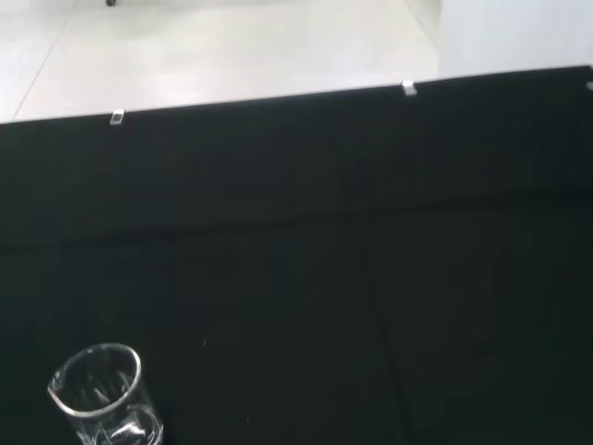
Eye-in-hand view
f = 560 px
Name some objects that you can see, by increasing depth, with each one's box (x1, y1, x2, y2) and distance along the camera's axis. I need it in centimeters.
1. clear glass beaker: [48, 344, 163, 445]; 47.9 cm
2. black tablecloth: [0, 68, 593, 445]; 66.7 cm
3. tablecloth clip: [109, 108, 125, 125]; 97.6 cm
4. tablecloth clip: [401, 80, 417, 96]; 100.9 cm

